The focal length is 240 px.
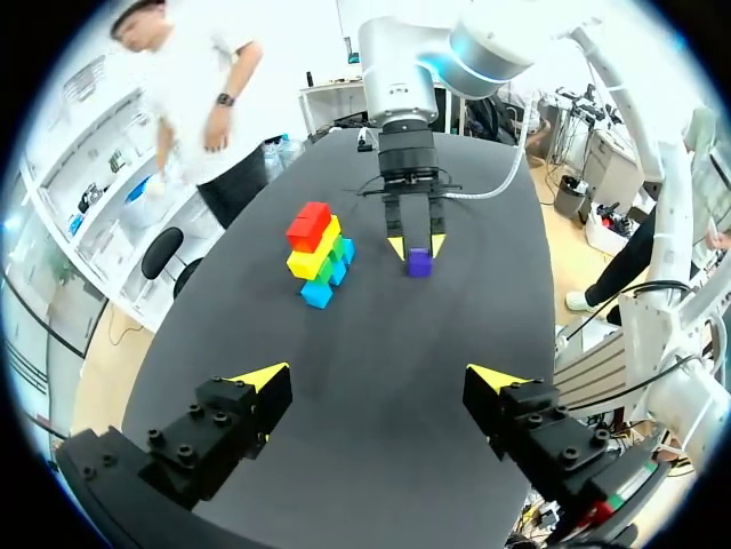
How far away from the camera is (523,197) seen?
450 mm

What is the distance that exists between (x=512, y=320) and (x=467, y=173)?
1.264ft

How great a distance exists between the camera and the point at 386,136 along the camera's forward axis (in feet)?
0.86

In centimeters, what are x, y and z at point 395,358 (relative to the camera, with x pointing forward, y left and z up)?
(29.0, -2.4, -9.8)

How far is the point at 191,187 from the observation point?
3.769 ft

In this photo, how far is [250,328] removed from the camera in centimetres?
33.2

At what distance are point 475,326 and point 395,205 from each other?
19.8 cm

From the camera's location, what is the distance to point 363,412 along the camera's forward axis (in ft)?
0.83

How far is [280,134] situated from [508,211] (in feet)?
8.82

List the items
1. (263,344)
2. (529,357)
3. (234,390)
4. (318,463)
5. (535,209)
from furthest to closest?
(535,209) → (263,344) → (529,357) → (318,463) → (234,390)

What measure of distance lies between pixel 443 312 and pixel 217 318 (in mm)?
368

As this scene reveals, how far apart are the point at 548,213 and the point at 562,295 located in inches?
31.28

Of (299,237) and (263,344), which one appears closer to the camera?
(299,237)

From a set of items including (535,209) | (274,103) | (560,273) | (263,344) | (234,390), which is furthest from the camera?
(274,103)

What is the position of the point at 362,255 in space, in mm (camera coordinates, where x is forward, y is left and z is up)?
(392, 22, 40)

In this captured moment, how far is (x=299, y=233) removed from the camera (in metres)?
0.26

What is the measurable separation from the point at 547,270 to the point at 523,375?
19.3 cm

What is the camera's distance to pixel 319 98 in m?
2.43

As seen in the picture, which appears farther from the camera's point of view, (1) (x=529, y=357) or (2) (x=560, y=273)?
(2) (x=560, y=273)

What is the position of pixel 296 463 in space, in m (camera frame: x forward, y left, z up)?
(0.215, 0.096, -0.221)

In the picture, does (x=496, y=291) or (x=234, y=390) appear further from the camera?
(x=496, y=291)

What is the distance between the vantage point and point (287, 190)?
54.8 centimetres

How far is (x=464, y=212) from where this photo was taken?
0.43m
